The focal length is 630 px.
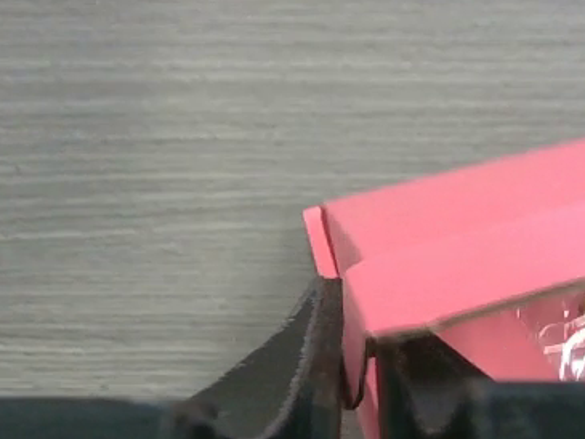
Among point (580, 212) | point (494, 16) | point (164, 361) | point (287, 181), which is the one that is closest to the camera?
point (580, 212)

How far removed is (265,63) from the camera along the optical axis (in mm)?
234

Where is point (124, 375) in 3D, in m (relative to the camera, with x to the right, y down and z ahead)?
(-0.049, 0.046, 0.191)

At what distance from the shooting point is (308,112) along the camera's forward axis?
0.22 meters

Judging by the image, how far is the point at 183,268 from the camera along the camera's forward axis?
7.99 inches

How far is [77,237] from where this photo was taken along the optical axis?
0.692ft

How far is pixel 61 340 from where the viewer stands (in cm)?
19.7

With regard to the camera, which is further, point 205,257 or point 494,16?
point 494,16

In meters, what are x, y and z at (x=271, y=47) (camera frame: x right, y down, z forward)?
(-0.007, -0.064, 0.236)

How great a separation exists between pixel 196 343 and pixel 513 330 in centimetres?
9.4

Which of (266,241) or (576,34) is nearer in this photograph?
(266,241)

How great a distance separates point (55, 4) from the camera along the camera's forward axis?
254 mm

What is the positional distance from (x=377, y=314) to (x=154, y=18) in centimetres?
18.5

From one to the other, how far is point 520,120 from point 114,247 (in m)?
0.14

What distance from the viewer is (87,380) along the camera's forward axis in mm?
191

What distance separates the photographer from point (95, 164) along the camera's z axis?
0.22m

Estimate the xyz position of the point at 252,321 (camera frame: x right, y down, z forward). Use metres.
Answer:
(-0.012, 0.031, 0.193)

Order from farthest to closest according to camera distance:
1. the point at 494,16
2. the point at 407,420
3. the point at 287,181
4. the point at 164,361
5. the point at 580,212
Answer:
the point at 494,16, the point at 287,181, the point at 164,361, the point at 580,212, the point at 407,420

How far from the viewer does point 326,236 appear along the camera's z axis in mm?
197

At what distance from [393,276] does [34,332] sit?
134 millimetres

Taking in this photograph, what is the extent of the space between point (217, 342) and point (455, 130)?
10.6 centimetres

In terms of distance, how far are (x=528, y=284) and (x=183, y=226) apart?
0.449ft

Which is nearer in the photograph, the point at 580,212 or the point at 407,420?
the point at 407,420
